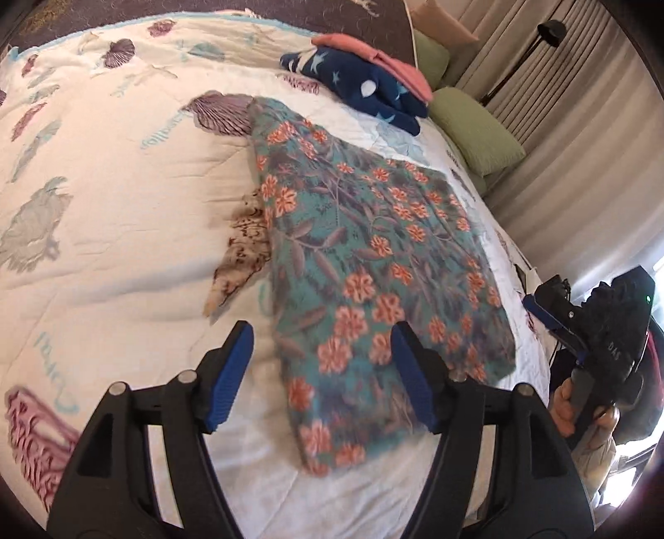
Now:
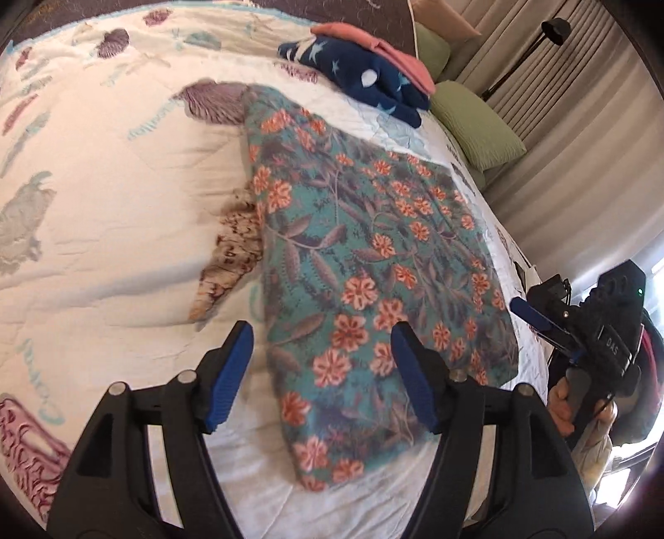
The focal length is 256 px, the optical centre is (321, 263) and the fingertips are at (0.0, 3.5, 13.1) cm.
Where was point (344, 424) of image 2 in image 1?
[346, 411]
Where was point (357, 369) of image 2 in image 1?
[357, 358]
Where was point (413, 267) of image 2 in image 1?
[409, 265]
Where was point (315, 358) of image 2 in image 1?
[319, 345]
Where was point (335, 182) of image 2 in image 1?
[336, 188]
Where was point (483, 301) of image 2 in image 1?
[478, 298]
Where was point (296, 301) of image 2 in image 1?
[302, 295]
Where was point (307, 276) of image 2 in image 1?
[312, 273]
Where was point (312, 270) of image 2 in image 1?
[316, 267]
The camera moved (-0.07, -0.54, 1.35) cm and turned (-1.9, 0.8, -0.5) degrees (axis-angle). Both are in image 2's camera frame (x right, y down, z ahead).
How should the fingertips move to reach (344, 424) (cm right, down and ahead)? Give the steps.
Same point in image 1: (346, 411)
Lens distortion: too large to triangulate
Depth by eye ~ 11.1 cm
Right of the camera ~ 1.1 cm
Down from the camera ~ 8.2 cm
Offset = (right, down, depth) - fingertips = (1.1, 8.2, 11.1) - (0.0, 3.5, 13.1) = (1.1, 4.7, -2.0) cm
Between the fingers? no
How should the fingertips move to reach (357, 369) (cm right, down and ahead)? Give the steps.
Same point in image 1: (357, 358)
Lens distortion: small
With the camera's turn undone = (357, 358) rotated by (1.9, -0.8, 0.5) degrees = (352, 349)
Disparity in y = 349 - 369 = -20 px
Pixels from centre = 349 - 263 = 86 px
Depth = (focal length * move down - pixels from centre * move ahead) / disparity = (256 * (-0.54) - 86 * 1.35) / (-20) = (-138.24 - 116.1) / (-20) = -254.34 / (-20) = 12.7 cm
Right of the camera ~ 1.9 cm
Down from the camera ~ 5.7 cm
Offset = (right, down, depth) - fingertips = (1.9, 5.7, 12.7) - (0.0, 3.5, 13.1) = (1.9, 2.2, -0.4) cm
Between the fingers? no
